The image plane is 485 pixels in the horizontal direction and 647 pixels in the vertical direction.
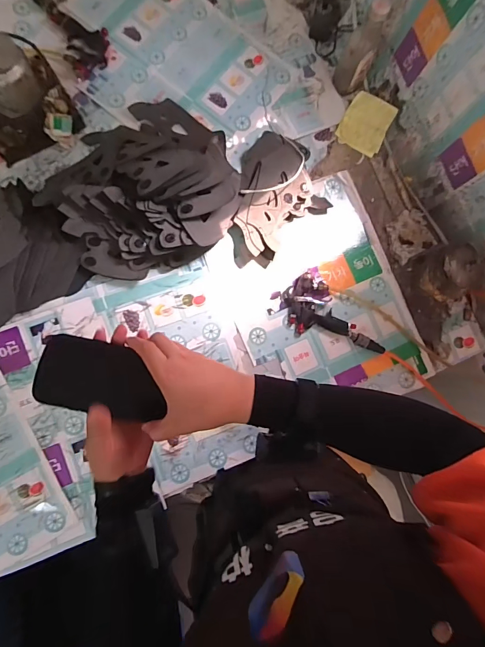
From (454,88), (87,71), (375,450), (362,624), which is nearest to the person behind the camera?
(362,624)

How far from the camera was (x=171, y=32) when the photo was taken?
897 mm

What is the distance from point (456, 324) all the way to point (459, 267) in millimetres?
187

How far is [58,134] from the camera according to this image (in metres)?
0.793

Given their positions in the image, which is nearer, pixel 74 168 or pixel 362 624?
pixel 362 624

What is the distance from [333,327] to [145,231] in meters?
0.465

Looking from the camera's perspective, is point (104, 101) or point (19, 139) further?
point (104, 101)

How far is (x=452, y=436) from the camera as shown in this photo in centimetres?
38.5

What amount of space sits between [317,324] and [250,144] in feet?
1.519

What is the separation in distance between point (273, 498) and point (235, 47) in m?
1.026

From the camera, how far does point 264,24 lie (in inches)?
36.17

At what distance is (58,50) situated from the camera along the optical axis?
84.0cm

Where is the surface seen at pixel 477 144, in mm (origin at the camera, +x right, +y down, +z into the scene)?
(473, -360, 725)

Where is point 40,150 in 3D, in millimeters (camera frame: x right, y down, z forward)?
(-461, -395, 822)

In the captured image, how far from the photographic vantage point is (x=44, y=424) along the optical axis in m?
0.753

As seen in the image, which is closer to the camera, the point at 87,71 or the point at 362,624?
the point at 362,624

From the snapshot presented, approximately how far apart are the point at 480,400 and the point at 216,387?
0.885m

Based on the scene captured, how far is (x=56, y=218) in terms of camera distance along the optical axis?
75.2 cm

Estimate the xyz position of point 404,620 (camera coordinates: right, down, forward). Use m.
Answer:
(0.120, 0.221, 0.267)

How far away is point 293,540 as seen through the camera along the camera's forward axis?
0.370 metres

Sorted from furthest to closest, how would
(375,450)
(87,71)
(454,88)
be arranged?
(87,71) → (454,88) → (375,450)

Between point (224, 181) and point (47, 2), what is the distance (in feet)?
2.149

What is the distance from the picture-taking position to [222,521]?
575mm
